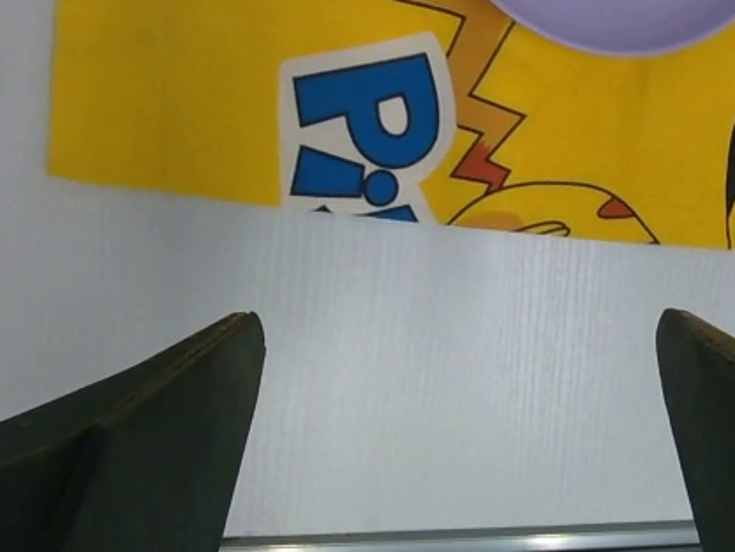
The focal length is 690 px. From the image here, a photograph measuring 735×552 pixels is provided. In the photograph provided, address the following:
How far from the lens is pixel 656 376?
1.184 ft

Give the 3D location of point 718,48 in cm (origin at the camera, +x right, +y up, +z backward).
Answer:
(18.1, 11.8, -33.1)

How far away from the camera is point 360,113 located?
0.32m

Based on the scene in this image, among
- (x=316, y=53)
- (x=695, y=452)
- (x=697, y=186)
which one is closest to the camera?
(x=695, y=452)

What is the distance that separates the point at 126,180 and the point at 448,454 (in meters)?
0.20

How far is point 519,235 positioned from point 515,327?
47 mm

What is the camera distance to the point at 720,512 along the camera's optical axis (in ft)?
0.36

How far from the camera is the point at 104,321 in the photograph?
1.071 ft

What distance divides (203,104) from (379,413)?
16.8cm

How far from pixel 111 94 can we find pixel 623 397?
29.2 centimetres

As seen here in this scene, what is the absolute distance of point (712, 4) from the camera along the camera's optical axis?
1.016 feet

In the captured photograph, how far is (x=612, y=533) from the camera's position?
37.5 cm

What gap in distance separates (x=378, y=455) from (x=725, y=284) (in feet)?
0.68

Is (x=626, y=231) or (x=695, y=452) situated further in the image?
(x=626, y=231)

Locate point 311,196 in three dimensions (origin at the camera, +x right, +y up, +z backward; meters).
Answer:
(-0.025, 0.037, -0.324)

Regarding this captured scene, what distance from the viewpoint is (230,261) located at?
32.7cm

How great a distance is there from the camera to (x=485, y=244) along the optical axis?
338 millimetres

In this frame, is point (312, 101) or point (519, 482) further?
point (519, 482)

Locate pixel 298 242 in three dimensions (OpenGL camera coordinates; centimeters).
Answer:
(-3.1, 1.6, -32.8)

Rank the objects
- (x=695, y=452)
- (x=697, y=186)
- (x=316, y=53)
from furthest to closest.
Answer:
(x=697, y=186) > (x=316, y=53) > (x=695, y=452)

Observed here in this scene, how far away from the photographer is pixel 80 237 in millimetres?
319

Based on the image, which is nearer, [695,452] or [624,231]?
[695,452]

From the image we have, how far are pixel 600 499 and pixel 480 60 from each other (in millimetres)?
242
